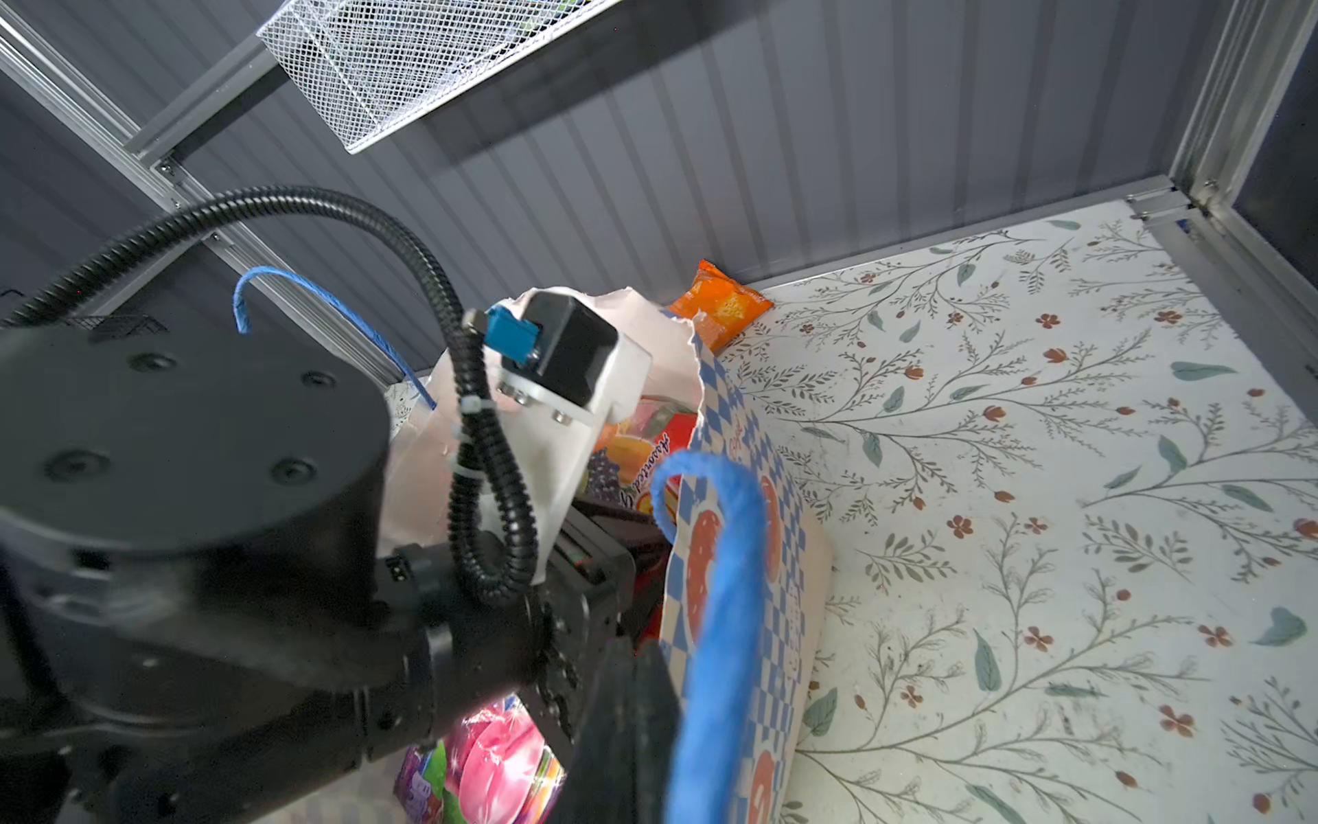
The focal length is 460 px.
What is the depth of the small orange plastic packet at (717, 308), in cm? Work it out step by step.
True span ≈ 8.7 cm
Edges: (690, 289), (745, 328)
Apparent span = √((745 − 690)² + (328 − 289)²) = 67 px
Depth = focal length × true span / apparent span = 460 × 8.7 / 67 = 59.7 cm
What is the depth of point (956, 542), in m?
0.351
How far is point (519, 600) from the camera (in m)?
0.159
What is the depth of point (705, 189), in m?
0.575
